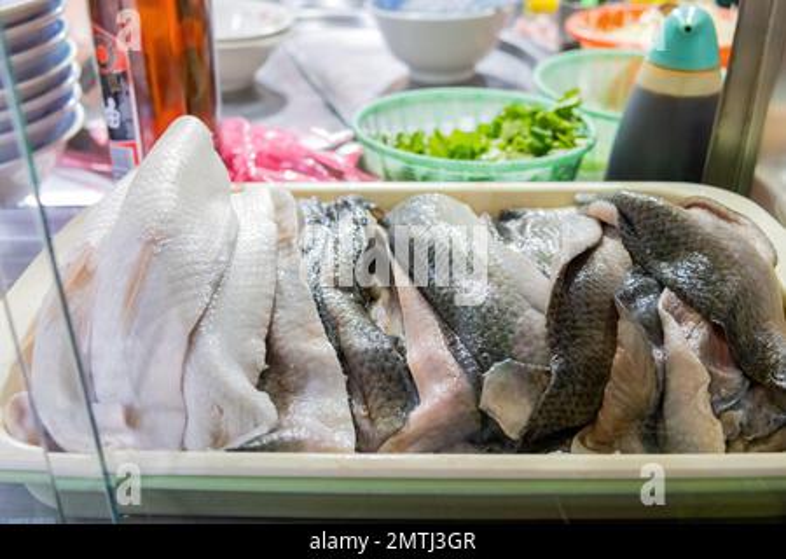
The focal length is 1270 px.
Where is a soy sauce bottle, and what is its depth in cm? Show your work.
Location: (671, 103)
Endpoints: (648, 179), (701, 9)
Size in the image = √((701 − 648)² + (179 − 9)²) = 178 px
True size ≈ 14.4 cm
Distance = focal length × true size / size in the image = 1270 × 14.4 / 178 = 102.7 cm
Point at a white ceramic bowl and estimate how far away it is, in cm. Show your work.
Location: (243, 60)
Endpoints: (219, 79), (285, 32)
Size in the image = √((285 − 219)² + (79 − 32)²) = 81 px
True size ≈ 8.1 cm
Distance = focal length × true size / size in the image = 1270 × 8.1 / 81 = 127.0 cm
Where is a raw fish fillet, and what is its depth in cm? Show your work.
Location: (159, 289)
Endpoints: (124, 446), (194, 121)
Size in the image = √((194 − 124)² + (446 − 121)²) = 332 px
True size ≈ 20.8 cm
Distance = focal length × true size / size in the image = 1270 × 20.8 / 332 = 79.6 cm
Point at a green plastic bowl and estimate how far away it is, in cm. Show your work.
Location: (449, 119)
Endpoints: (355, 124), (586, 152)
Size in the image = √((586 − 355)² + (152 − 124)²) = 233 px
True size ≈ 21.7 cm
Distance = focal length × true size / size in the image = 1270 × 21.7 / 233 = 118.3 cm
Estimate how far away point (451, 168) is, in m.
1.044
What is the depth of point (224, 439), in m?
0.785
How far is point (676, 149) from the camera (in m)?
1.040
